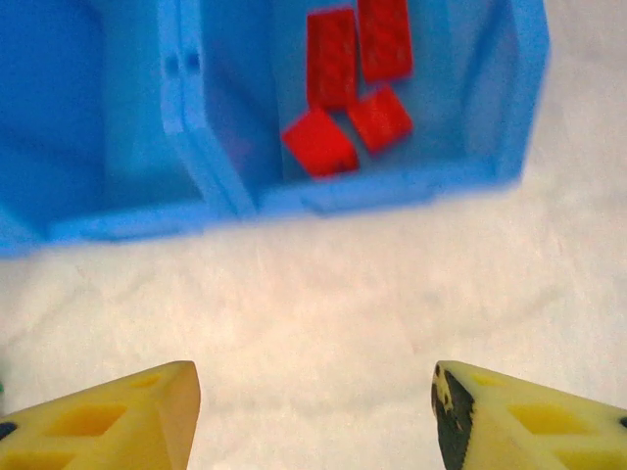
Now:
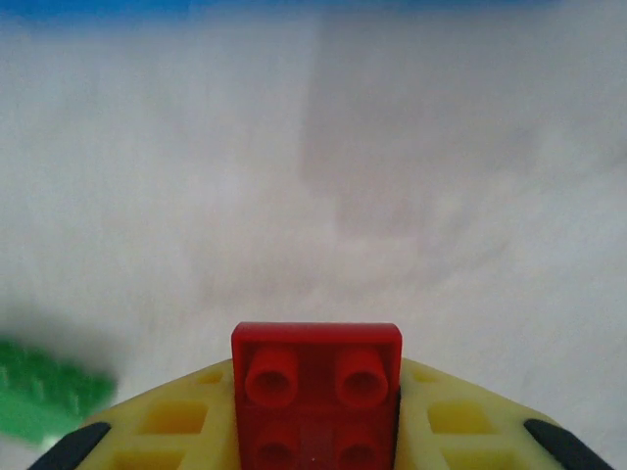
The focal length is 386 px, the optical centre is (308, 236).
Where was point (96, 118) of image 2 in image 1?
[152, 286]
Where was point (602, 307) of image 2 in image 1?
hidden
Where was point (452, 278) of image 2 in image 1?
[383, 406]
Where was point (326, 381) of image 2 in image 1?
moved
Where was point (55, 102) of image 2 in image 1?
[132, 277]
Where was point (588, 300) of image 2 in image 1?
hidden
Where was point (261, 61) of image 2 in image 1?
[246, 248]
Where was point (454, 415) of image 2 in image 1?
on the gripper
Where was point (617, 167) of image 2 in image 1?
[523, 320]
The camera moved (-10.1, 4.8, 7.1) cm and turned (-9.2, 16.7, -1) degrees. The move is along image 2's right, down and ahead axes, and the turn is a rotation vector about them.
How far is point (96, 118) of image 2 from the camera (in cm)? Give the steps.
Match in image 1: (152, 286)
Lens distortion: small
Without the rotation = (152, 286) rotated by (9.2, -16.7, 1) degrees = (0, 222)
Disparity in y = 222 - 118 = 104 px
Pixels from centre = 222 - 236 = -14 px
Depth = (focal length × move down - pixels from centre × move ahead) / disparity = (386 × 4.8 - (-14) × 7.1) / 104 = (1852.8 - (-99.4)) / 104 = 1952.2 / 104 = 18.8 cm
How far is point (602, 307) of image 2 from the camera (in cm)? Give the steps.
Match in image 1: hidden, so can't triangulate
Depth ≈ 20.0 cm
